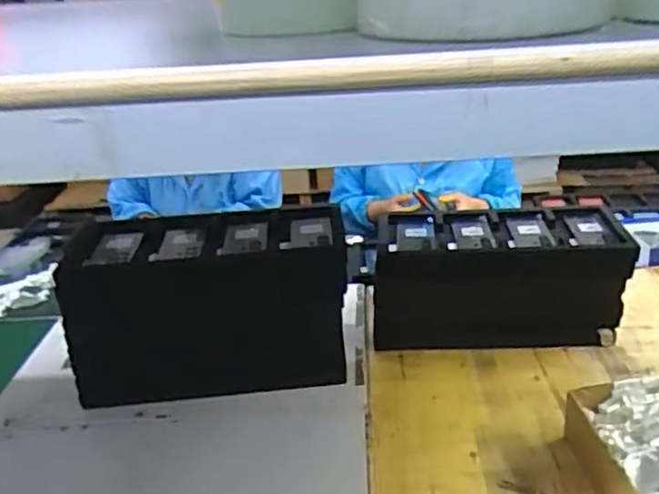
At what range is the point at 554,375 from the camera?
1213 mm

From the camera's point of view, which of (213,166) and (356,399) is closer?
(213,166)

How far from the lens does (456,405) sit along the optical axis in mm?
1135

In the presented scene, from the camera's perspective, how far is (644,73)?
1.254ft

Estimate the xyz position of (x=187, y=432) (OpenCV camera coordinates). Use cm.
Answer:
(-24.8, 32.7, 114.9)

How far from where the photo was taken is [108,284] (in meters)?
1.161

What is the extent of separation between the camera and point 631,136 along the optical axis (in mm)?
388

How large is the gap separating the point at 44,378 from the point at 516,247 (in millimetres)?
962

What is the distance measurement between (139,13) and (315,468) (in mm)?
855

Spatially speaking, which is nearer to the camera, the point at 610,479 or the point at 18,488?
the point at 610,479

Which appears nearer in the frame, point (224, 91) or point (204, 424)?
point (224, 91)

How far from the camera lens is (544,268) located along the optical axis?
1.177 meters

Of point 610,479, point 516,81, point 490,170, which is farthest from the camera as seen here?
point 490,170

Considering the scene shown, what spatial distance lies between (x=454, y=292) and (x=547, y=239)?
0.218 metres

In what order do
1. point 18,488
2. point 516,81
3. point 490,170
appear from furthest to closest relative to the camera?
point 490,170 → point 18,488 → point 516,81

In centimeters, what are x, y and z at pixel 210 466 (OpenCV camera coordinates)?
(-20.0, 37.1, 110.0)

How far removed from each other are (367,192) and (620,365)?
94.5 centimetres

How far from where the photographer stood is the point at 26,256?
1.985 meters

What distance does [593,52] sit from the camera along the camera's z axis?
14.99 inches

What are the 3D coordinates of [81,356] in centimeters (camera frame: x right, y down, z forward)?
(-45.5, 20.3, 121.7)

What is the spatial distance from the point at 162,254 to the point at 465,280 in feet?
1.819

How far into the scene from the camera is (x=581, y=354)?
1232 mm

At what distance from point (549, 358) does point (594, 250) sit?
0.770 ft
